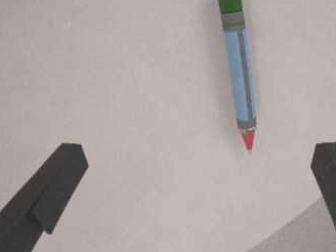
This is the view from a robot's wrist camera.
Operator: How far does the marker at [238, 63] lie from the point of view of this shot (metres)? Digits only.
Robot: 0.153
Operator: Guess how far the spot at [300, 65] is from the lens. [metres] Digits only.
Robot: 0.159
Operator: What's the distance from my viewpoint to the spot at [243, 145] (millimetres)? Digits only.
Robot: 204
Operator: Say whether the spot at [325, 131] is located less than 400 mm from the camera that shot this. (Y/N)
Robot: Y
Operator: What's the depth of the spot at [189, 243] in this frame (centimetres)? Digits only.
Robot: 29.5
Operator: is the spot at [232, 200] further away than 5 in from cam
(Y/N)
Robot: Y
